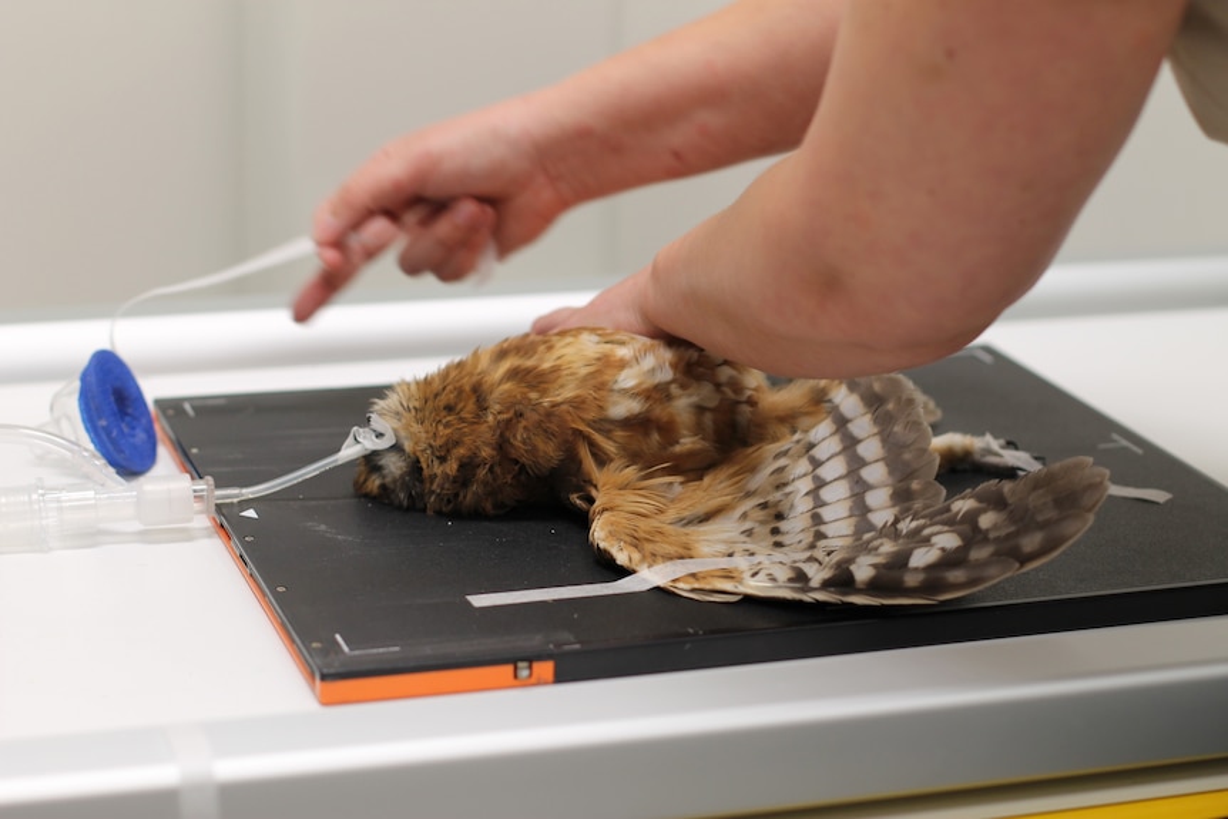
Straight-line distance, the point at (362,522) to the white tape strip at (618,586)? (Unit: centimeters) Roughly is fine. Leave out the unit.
14

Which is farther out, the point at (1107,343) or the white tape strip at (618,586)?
point at (1107,343)

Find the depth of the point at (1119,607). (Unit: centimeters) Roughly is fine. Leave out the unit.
108

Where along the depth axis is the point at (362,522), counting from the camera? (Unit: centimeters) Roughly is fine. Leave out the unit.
113

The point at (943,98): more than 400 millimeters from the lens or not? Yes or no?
yes

